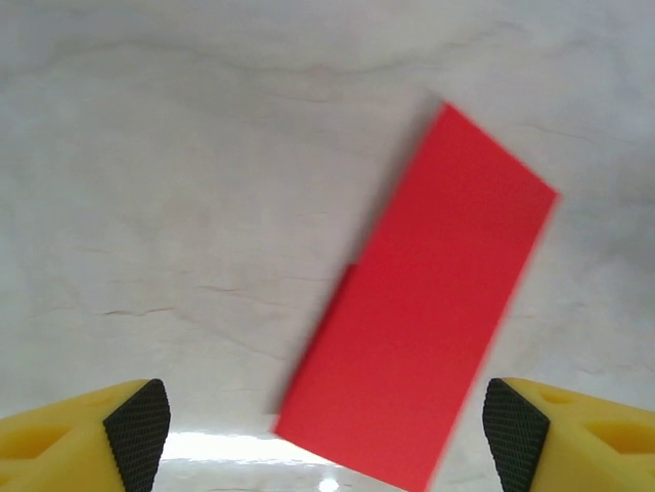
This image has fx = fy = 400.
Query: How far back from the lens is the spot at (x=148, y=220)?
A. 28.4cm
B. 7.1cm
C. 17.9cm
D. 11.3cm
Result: C
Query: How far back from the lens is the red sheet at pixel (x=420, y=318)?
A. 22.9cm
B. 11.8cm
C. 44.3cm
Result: A
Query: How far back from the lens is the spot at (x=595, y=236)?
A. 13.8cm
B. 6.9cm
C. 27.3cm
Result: C
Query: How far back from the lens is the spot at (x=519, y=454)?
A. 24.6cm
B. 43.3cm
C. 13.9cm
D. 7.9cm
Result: D
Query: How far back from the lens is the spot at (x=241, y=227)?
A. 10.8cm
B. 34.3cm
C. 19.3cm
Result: C
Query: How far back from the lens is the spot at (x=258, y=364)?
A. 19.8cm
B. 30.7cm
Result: A
